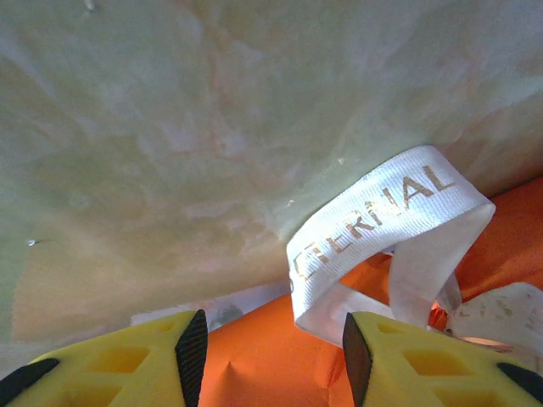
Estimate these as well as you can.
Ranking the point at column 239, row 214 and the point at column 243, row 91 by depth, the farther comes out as the point at column 239, row 214.
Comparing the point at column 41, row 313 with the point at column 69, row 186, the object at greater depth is the point at column 41, row 313.
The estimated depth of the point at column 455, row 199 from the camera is 9.8 cm.
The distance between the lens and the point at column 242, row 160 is 7.7 cm.
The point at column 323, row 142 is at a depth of 8.3 cm.
